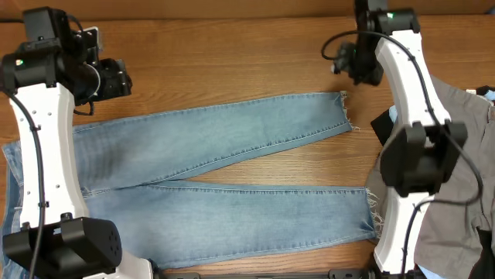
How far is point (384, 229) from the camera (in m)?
0.660
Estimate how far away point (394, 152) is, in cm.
55.1
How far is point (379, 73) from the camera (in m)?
0.784
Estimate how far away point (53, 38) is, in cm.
51.1
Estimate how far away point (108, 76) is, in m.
0.631
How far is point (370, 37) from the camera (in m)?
0.634
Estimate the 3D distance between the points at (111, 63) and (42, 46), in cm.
13.0
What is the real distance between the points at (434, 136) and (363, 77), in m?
0.275
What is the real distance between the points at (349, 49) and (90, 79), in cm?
54.4
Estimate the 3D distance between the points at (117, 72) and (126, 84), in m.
0.026
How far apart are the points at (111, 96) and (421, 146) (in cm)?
52.3
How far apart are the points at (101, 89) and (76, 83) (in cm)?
8.0
